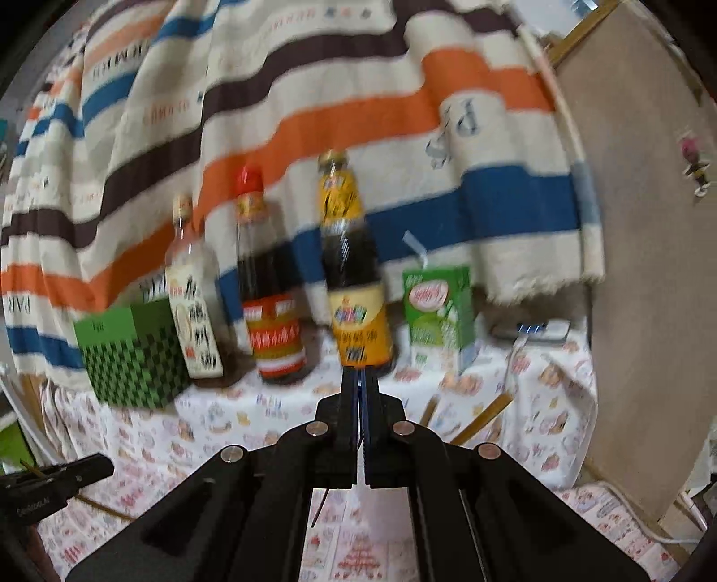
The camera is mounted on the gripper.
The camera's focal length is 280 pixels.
What is the direct line distance between the spot at (440, 237) and the bottles at (359, 286)? No need to be exact. 120 mm
how far away is the bottles at (359, 286) from the camera in this shot
No need to be exact. 271 mm
Q: distance between the spot at (399, 167) and the spot at (406, 203)? No need to be exact. 44 mm
